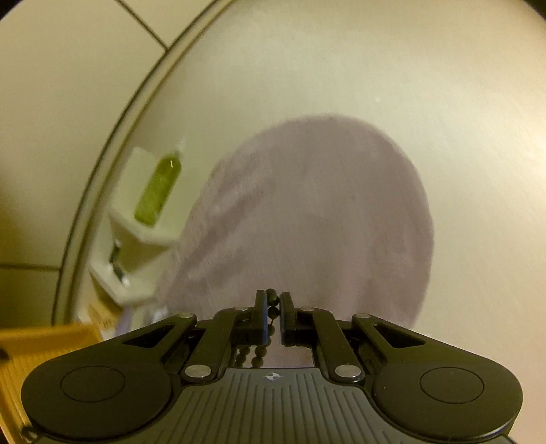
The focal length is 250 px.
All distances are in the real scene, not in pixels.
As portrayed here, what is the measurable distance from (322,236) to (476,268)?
10.67 inches

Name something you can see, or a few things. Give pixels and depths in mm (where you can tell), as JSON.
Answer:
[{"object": "dark bead string", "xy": [272, 301]}, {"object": "blurred lilac towel", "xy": [307, 212], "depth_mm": 396}]

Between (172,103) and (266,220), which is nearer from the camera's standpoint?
(266,220)

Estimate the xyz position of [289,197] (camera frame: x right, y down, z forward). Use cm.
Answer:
(2.9, -6.1, 40.6)

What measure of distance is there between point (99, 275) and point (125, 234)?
0.357 feet

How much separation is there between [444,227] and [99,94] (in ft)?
2.40

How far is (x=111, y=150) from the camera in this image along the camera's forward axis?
0.51 m

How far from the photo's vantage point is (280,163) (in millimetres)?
418

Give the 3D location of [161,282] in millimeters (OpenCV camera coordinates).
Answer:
(-213, 92, 453)

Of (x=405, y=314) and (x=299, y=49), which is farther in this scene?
(x=299, y=49)

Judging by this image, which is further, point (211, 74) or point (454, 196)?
point (211, 74)

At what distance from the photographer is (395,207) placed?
1.188 feet

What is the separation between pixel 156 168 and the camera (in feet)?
1.45

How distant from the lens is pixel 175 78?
52.9 cm

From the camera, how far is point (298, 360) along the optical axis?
35.7cm

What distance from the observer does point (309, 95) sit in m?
0.42

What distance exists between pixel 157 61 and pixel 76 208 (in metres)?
0.42

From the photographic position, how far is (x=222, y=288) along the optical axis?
42.0 cm
